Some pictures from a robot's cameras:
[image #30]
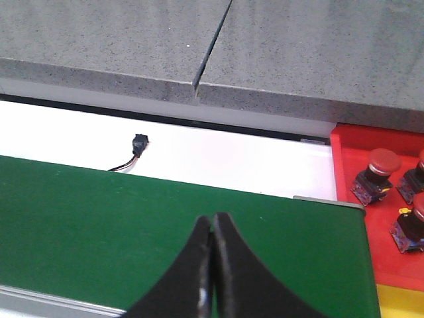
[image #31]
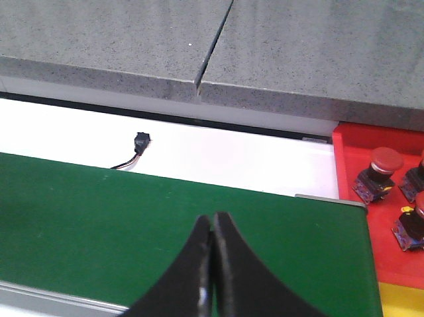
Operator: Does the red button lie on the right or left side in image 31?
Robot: right
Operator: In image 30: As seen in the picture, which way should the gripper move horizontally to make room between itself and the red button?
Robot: left
